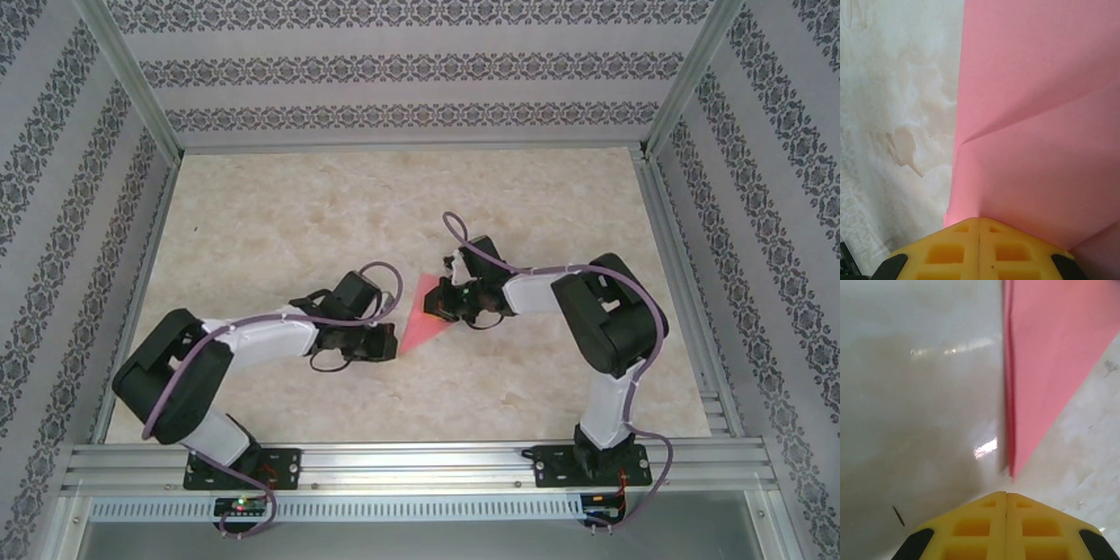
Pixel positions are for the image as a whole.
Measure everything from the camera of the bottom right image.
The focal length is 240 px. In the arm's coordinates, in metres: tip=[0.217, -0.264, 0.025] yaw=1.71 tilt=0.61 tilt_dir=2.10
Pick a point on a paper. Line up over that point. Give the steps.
Paper: pixel (1051, 351)
Spot straight below the gripper: (989, 488)
Offset right in the image ≈ 0.032 m
Offset up in the image ≈ 0.060 m
Image right, in the arm's axes = (cos(yaw), sin(yaw)) = (cos(1.71), sin(1.71)) = (-0.139, 0.990)
Image up, in the arm's axes = (-sin(yaw), cos(yaw)) = (-0.990, -0.139)
Move = offset right × image right + offset up × image up = 0.032 × (-0.139, 0.990) + 0.060 × (-0.990, -0.139) = (-0.064, 0.023) m
Target = tip + move = (0.217, -0.264) + (-0.064, 0.023) = (0.153, -0.241) m
Distance to move = √((-0.064)² + 0.023²) = 0.068 m
Lined up already (within 0.02 m)? 0.068 ≥ 0.02, so no
